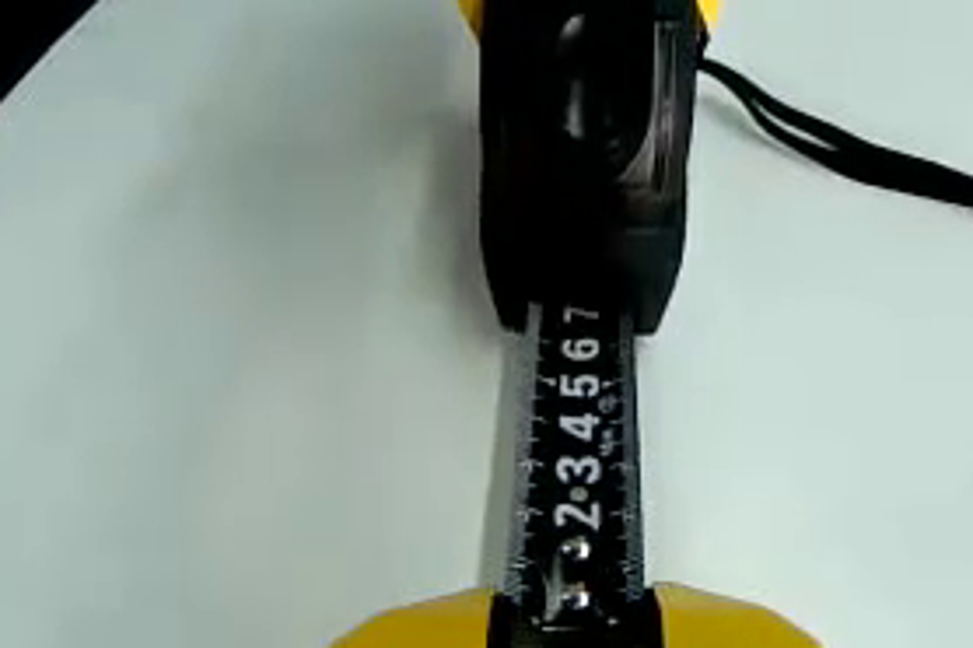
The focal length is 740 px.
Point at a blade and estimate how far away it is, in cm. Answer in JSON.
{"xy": [575, 583], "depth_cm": 11.5}
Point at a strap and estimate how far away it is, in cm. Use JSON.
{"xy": [799, 131], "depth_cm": 24.0}
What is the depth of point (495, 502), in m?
0.145
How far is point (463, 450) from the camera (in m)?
0.154
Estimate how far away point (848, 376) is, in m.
0.171
